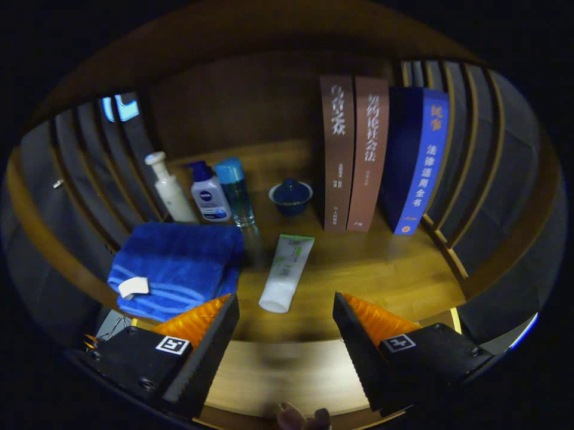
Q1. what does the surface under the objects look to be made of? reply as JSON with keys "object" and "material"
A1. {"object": "surface", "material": "wood"}

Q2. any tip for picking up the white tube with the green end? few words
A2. Grip lightly, don't squeeze it.

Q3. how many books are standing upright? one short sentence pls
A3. There are three books standing upright.

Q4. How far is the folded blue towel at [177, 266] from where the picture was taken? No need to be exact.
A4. Approx. 186 mm

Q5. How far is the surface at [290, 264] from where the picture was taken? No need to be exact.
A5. Approx. 244 mm

